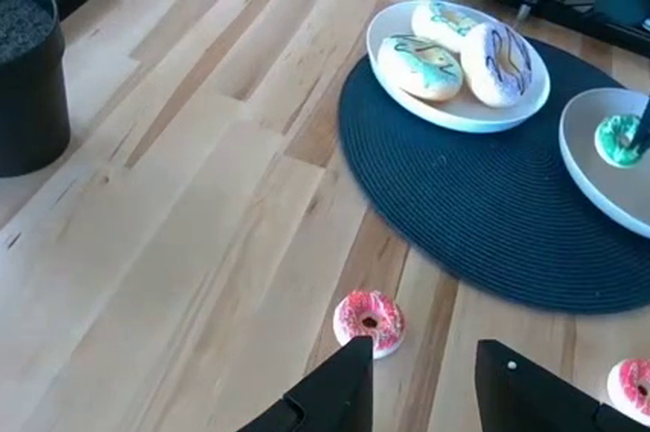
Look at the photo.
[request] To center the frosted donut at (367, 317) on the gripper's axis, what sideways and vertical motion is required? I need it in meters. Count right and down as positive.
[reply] (-0.026, 0.085)
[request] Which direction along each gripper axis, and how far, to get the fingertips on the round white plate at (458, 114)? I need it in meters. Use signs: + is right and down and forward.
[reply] (0.055, -0.042, 0.405)
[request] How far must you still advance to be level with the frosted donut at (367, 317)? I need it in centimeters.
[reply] 21.3
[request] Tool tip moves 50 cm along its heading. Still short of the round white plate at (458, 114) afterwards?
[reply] Nope.
